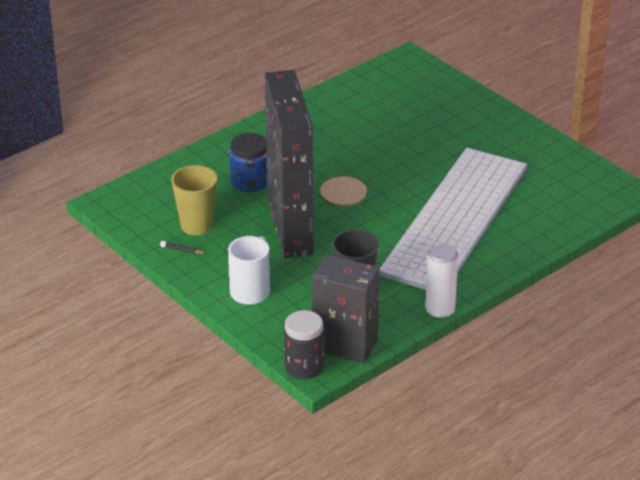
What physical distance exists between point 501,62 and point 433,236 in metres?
2.115

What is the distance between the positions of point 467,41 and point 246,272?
245.1 cm

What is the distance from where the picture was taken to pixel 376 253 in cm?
327.1

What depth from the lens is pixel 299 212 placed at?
3.365 meters

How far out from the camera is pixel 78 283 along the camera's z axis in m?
4.661

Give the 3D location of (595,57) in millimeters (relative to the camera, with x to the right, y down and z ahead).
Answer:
(748, -495, 4966)

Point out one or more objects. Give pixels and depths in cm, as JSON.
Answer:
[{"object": "mug", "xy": [249, 270], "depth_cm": 327.4}, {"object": "keyboard", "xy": [454, 214], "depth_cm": 350.9}]

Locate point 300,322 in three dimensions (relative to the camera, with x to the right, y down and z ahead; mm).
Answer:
(-33, 141, 3119)

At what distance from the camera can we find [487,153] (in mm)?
3667

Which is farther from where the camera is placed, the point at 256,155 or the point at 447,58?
the point at 447,58

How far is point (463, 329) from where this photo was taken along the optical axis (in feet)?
14.829

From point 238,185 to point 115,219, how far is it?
9.87 inches

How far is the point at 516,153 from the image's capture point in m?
3.690

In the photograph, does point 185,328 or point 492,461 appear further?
point 185,328

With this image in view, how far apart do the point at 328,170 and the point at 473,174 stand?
28.8 cm

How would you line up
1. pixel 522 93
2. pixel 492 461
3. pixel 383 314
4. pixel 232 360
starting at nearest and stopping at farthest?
pixel 383 314, pixel 492 461, pixel 232 360, pixel 522 93

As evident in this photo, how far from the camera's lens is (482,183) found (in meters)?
3.582

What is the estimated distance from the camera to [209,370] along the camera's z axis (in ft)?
14.446
